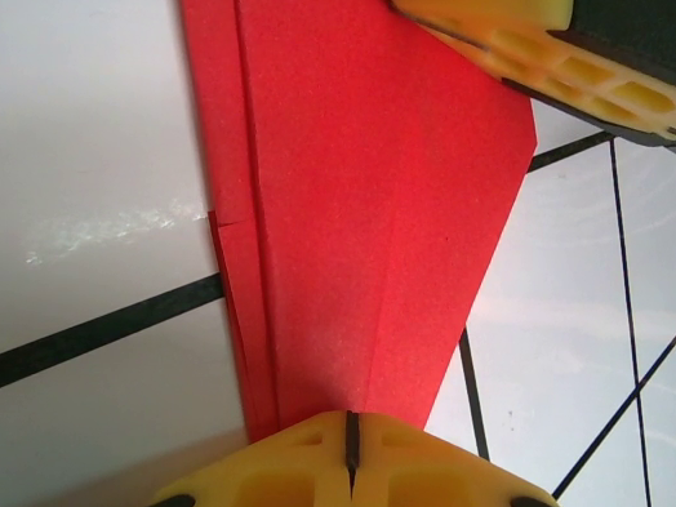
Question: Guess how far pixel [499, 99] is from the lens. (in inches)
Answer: 5.0 inches or so.

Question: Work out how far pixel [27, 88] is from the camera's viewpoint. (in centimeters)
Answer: Its depth is about 6.3 centimeters.

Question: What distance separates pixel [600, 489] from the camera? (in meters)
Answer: It's 0.177 meters away.

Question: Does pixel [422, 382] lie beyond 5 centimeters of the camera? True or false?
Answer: true

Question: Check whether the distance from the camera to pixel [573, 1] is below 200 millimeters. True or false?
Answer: true

